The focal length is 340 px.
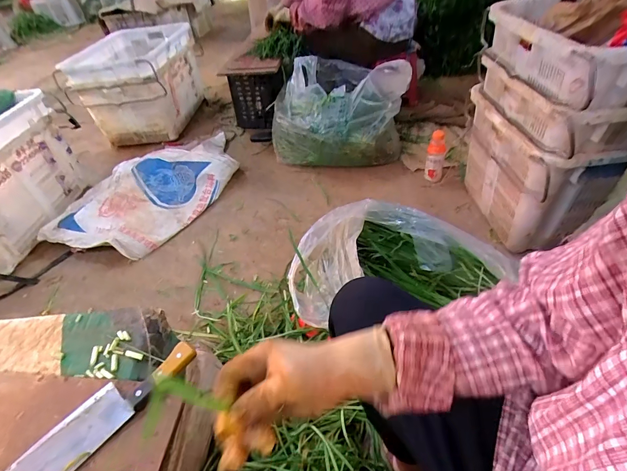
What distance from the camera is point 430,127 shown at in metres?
1.561

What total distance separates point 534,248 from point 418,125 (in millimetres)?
798

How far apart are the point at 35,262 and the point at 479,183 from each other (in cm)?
155.4

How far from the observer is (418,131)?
1.556 m

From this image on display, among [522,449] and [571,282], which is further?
[522,449]

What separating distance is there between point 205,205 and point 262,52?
741mm

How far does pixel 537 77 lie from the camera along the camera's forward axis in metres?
0.749

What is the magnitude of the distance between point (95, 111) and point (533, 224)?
1847mm

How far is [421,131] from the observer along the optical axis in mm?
1549

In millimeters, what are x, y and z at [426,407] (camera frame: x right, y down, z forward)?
(110, 167, 331)

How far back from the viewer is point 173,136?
5.650 ft

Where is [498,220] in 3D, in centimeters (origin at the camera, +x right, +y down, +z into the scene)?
(54.8, -4.4, 100.9)

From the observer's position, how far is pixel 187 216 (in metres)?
1.303

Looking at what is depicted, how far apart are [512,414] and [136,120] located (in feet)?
5.999

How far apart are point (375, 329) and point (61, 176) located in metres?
1.505

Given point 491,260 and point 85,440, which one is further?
point 491,260

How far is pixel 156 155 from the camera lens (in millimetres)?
1425

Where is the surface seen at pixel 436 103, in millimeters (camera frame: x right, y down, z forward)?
(555, -593, 1528)

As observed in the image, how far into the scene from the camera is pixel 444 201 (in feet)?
3.946

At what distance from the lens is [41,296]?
1070 mm

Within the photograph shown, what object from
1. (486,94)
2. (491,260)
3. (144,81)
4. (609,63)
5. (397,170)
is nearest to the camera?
(609,63)

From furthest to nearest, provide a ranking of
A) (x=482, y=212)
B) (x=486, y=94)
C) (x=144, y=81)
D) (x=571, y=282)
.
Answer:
(x=144, y=81), (x=482, y=212), (x=486, y=94), (x=571, y=282)

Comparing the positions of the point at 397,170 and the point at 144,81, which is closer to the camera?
the point at 397,170
